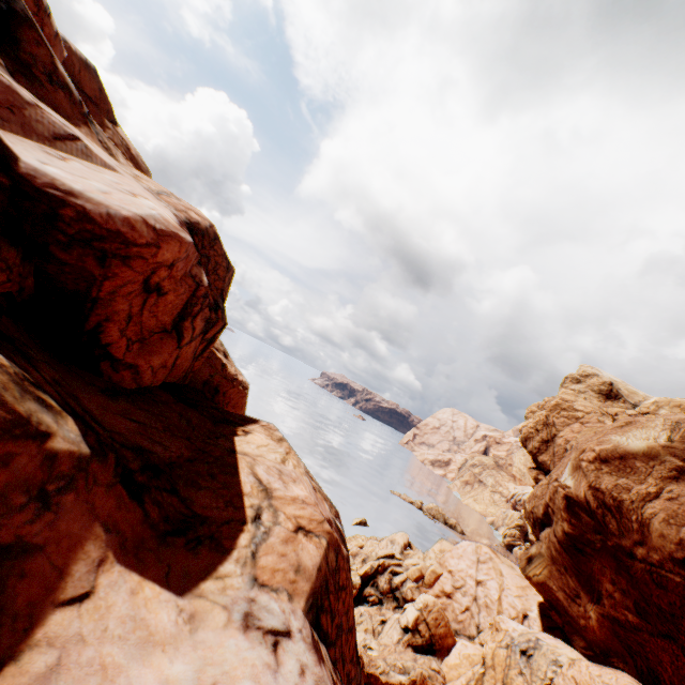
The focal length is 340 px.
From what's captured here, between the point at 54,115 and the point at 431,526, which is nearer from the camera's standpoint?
the point at 54,115

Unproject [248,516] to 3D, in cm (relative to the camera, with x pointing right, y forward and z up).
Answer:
(-268, 980, -498)

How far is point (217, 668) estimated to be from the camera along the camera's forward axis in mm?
6348

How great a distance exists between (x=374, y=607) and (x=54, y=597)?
33.7m

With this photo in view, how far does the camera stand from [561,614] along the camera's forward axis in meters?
22.9

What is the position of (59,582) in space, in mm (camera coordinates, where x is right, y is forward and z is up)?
(-4727, 5719, -4012)

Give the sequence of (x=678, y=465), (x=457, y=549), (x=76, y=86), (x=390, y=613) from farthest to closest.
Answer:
(x=457, y=549), (x=390, y=613), (x=76, y=86), (x=678, y=465)

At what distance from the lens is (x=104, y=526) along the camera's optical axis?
22.6ft

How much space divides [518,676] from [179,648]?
25.8 meters

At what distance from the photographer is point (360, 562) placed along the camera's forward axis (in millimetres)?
36719

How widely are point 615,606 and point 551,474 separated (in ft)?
38.8

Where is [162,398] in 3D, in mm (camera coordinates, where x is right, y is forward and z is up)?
(-6710, 12742, -2091)

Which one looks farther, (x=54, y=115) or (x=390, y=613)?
(x=390, y=613)

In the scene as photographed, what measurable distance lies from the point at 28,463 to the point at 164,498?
345cm

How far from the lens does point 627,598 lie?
18641 millimetres

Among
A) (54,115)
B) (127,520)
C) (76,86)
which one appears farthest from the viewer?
(76,86)

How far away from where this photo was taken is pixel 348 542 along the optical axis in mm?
41500

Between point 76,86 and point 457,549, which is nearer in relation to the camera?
point 76,86

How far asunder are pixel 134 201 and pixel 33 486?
8141mm

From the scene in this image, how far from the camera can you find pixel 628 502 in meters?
18.3

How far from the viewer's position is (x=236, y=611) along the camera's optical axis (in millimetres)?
7461

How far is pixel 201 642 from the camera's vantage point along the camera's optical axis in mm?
6535

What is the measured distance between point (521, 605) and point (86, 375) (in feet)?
113
